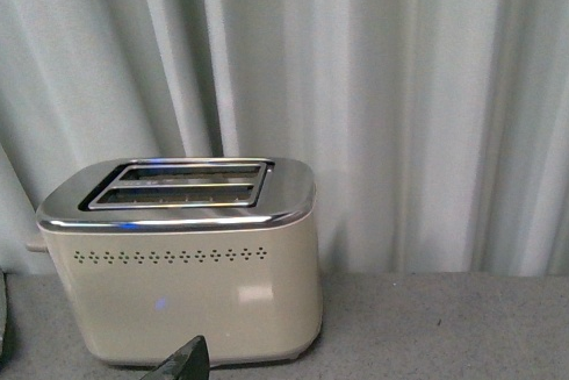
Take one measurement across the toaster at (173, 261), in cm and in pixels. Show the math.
Physical span ≈ 23.7 cm
Opposite edges: (53, 261), (317, 261)
Apparent span = 317 − 53 = 264 px
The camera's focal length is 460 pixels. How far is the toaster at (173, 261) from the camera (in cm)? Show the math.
Depth = focal length × physical span ÷ apparent span = 460 × 23.7 ÷ 264 = 41.3 cm
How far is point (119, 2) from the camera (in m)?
0.503
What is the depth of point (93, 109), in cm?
52.4
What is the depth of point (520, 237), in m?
0.639
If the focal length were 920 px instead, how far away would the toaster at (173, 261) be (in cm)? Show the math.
Depth = focal length × physical span ÷ apparent span = 920 × 23.7 ÷ 264 = 82.6 cm
